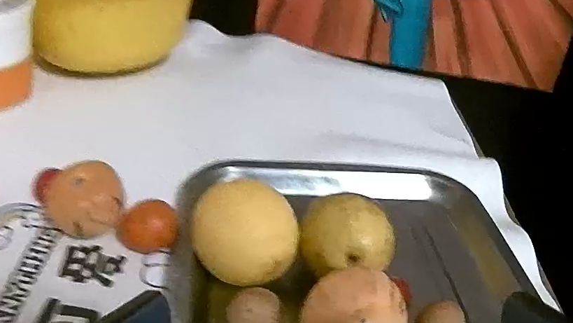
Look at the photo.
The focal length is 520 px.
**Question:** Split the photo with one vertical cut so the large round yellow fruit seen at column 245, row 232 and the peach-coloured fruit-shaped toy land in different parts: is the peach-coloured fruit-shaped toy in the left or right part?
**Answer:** right

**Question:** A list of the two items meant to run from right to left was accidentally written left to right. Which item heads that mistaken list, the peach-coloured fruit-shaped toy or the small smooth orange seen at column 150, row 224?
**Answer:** the small smooth orange

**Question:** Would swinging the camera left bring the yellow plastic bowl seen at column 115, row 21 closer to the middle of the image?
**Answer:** yes

